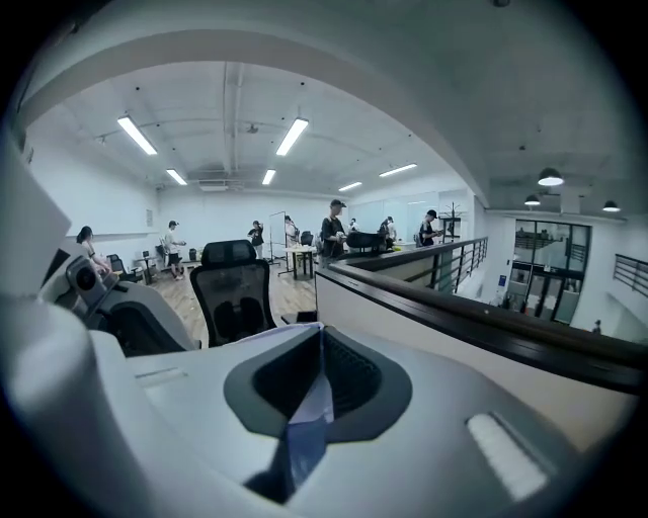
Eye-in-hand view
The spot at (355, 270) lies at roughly 0.62 m from the camera.
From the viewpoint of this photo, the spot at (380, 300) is 0.39 m away.
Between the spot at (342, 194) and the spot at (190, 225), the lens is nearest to the spot at (190, 225).
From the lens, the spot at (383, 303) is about 0.38 m away.
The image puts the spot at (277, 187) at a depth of 5.50 m.
